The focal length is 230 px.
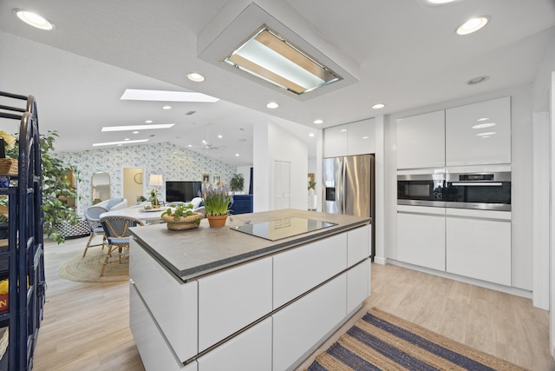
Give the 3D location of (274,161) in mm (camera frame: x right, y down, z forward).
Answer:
(-77, -618, 5832)

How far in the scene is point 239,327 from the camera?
3.83 ft

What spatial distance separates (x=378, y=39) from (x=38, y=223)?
296 centimetres

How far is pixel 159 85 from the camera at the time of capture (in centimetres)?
340

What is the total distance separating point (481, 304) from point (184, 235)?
302cm

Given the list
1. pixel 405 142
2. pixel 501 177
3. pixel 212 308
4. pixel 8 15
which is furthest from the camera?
pixel 405 142

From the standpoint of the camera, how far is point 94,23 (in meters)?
1.43

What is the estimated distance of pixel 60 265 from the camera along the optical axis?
3.63 meters

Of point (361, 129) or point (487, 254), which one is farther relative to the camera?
point (361, 129)

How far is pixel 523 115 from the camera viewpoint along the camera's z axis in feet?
8.18

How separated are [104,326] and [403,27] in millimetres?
3366

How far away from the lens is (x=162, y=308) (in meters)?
1.14

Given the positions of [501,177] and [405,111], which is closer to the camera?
[501,177]

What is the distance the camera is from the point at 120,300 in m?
2.53

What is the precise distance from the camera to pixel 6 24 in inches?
55.7

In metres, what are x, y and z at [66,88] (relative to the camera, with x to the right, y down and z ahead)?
(-2.47, -1.14, 2.68)

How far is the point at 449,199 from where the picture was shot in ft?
9.71

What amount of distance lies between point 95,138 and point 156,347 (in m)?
6.60

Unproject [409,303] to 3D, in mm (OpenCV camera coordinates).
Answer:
(1376, 1227, 2385)

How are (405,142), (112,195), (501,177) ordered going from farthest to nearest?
(112,195)
(405,142)
(501,177)

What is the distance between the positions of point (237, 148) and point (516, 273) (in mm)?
7978

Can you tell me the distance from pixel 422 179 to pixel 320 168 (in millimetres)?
1677

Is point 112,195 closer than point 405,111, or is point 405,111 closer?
point 405,111
